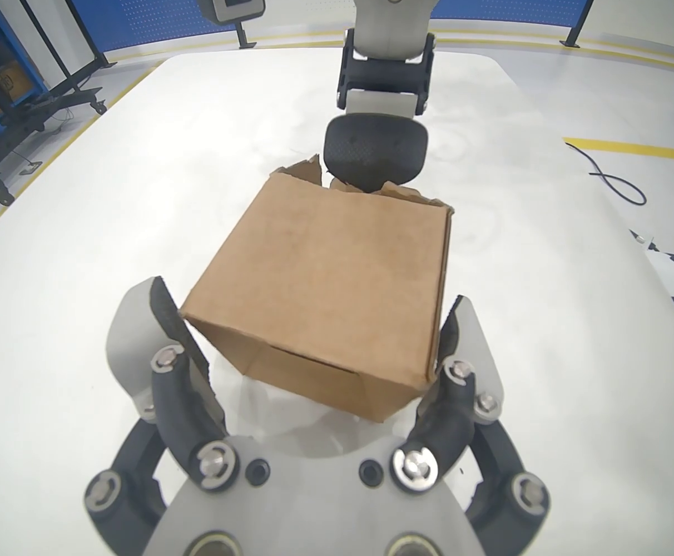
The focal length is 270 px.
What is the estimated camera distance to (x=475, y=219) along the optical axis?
22.8 centimetres

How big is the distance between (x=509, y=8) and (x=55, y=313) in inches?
141.42

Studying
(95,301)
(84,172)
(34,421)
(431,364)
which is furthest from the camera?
(84,172)

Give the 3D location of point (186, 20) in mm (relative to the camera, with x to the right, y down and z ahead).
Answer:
(-1325, -2293, 2145)

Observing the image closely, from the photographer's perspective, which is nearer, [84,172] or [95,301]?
[95,301]

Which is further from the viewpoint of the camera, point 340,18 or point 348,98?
point 340,18

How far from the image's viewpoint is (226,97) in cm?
35.6

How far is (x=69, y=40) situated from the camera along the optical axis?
1.970m

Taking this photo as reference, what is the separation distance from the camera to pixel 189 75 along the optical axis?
1.334 ft

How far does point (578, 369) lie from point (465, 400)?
134mm

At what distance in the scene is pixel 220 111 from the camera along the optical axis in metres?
0.332

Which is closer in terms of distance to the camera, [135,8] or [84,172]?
[84,172]

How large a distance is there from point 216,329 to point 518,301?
189 mm

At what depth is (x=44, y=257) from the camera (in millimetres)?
194

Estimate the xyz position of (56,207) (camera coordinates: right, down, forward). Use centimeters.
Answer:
(-27.5, -7.0, 22.8)

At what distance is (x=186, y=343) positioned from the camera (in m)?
0.086

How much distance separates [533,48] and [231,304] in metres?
3.374

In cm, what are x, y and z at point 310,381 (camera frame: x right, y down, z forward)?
(-1.1, 4.4, 11.1)

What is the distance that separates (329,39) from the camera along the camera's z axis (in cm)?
231.1

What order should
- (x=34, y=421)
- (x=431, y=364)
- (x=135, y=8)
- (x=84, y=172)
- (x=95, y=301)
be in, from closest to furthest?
(x=431, y=364) < (x=34, y=421) < (x=95, y=301) < (x=84, y=172) < (x=135, y=8)

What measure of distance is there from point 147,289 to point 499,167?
1.034 ft

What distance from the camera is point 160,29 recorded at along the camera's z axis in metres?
2.188

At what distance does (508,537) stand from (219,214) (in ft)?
0.817
